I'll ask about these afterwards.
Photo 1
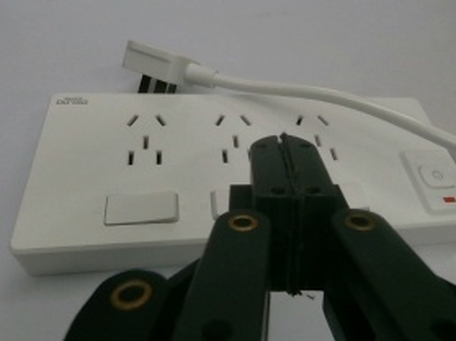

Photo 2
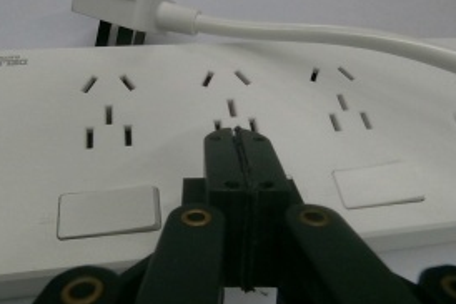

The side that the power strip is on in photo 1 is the left.
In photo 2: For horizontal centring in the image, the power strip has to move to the left.
